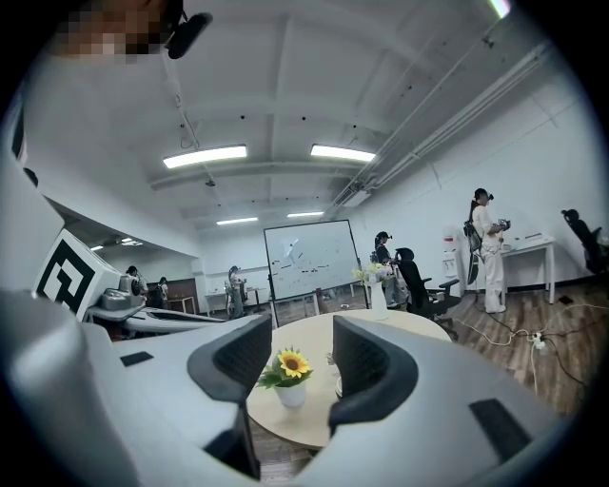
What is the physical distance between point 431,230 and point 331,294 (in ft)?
7.951

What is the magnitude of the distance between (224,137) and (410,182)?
3.926 meters

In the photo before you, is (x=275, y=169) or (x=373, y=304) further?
(x=275, y=169)

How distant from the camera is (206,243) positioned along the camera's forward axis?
4.348 m

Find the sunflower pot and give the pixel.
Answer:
(291, 376)

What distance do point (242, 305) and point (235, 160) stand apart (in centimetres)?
374.2

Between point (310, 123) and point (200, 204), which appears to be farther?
point (200, 204)

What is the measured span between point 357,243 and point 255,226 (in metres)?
3.571

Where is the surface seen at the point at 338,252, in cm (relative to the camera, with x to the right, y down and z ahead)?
(48.0, 9.9, 185.1)

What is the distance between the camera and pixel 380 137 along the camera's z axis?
248.0 cm

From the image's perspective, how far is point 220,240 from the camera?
4458 mm

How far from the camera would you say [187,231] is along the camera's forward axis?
3.678 meters

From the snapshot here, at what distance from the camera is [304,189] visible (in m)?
4.001

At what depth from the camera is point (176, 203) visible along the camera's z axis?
3.042 metres

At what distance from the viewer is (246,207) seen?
4.106 meters

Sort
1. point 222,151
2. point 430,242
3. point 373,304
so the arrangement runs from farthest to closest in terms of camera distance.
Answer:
1. point 430,242
2. point 222,151
3. point 373,304

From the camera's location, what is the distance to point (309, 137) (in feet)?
7.961

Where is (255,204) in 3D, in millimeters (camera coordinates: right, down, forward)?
(-1402, -1218, 4160)
